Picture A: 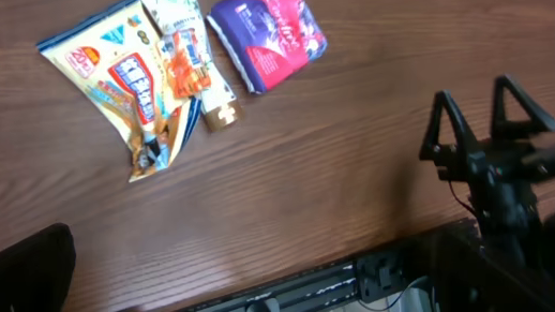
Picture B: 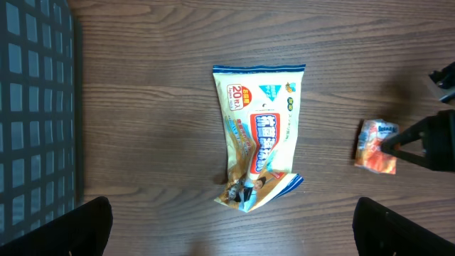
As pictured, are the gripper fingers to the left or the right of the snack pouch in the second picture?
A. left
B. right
A
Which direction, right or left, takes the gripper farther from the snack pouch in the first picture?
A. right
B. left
A
